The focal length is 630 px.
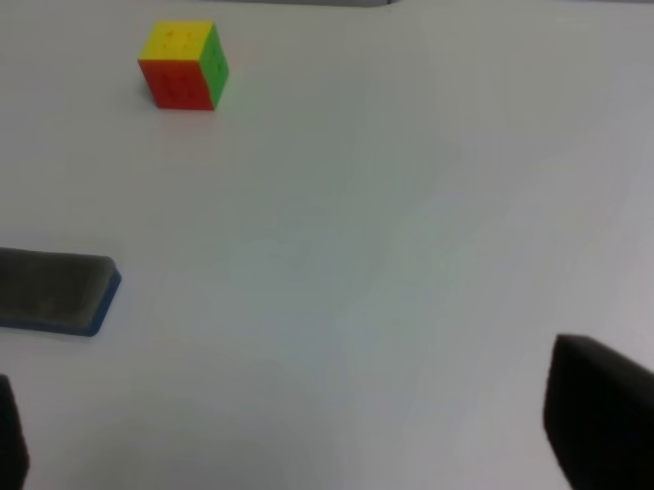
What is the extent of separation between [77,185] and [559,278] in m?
0.363

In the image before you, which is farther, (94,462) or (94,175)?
(94,175)

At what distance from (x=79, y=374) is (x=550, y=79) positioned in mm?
419

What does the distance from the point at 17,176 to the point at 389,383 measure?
34.1 centimetres

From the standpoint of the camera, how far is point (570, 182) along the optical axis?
0.454 m

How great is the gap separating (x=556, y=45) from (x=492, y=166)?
0.151m

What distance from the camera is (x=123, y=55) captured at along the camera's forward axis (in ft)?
1.899

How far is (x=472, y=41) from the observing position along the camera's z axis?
550 mm

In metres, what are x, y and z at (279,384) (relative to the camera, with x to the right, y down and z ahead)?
(-0.033, 0.077, 0.385)

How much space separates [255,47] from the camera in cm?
57.0

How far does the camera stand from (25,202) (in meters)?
0.486

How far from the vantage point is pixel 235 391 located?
38.5cm

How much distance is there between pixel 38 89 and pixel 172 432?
356 mm

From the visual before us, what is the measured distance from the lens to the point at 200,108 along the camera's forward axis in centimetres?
52.9

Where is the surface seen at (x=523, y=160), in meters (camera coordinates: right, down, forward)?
(0.141, -0.073, 0.468)

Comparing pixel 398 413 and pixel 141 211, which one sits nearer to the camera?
pixel 398 413

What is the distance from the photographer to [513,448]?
1.155 feet

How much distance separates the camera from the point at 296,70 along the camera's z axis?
547mm

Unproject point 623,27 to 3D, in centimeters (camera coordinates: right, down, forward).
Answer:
(24.9, -19.9, 54.3)

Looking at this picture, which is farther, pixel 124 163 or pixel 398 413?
pixel 124 163

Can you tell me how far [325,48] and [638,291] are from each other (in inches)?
13.00
